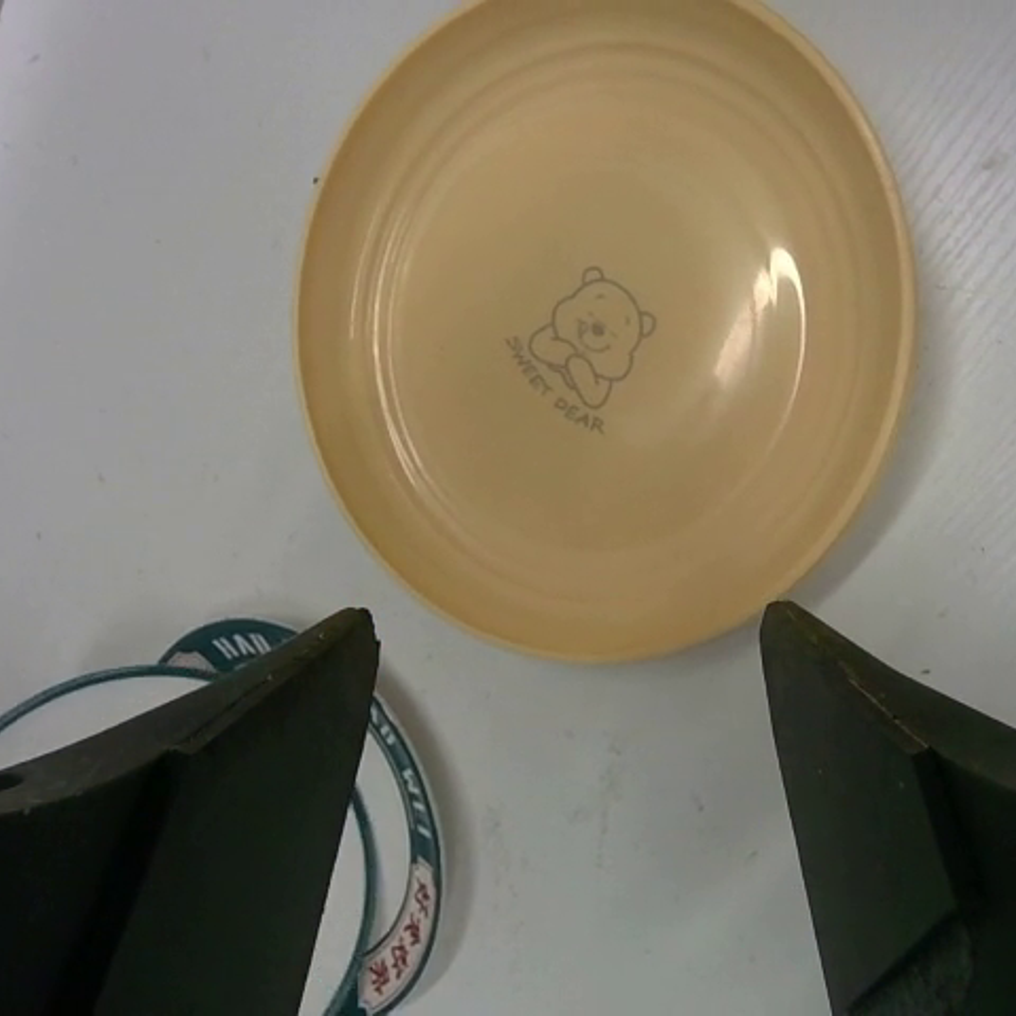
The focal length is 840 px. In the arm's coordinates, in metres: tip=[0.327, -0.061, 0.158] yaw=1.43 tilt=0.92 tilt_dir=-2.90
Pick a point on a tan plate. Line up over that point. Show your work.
Tan plate: pixel (604, 316)
Where the gripper would land: (741, 565)
Error right in the image ≈ -0.044 m
Error up in the image ≈ 0.077 m
Image right, in the arm's axes = (cos(yaw), sin(yaw)) = (cos(1.43), sin(1.43)) = (0.140, 0.990)
Image up, in the arm's axes = (-sin(yaw), cos(yaw)) = (-0.990, 0.140)
Move = error right · image right + error up · image up = -0.044 · (0.140, 0.990) + 0.077 · (-0.990, 0.140) = (-0.082, -0.033) m
New position = tip + move = (0.327, -0.061) + (-0.082, -0.033) = (0.245, -0.094) m
Distance to move = √((-0.082)² + (-0.033)²) = 0.088 m
Lined up already (within 0.02 m)? 0.088 ≥ 0.02, so no
